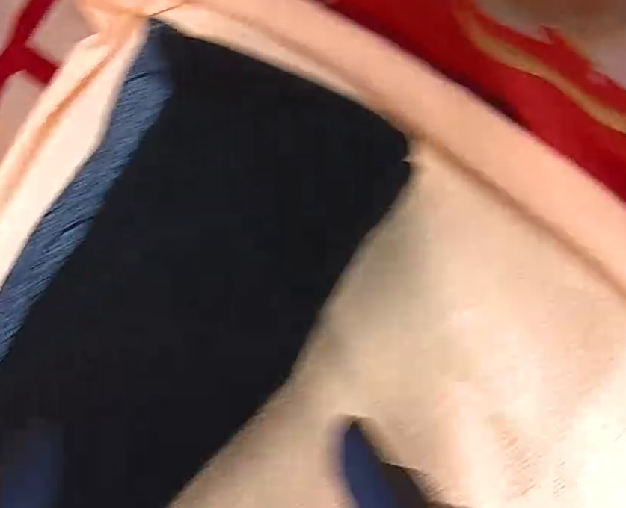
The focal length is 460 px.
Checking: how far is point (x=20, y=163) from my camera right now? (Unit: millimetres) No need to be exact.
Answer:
247 mm
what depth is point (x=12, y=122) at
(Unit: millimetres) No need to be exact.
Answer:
233 mm
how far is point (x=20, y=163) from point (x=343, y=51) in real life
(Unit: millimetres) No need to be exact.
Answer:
215 mm
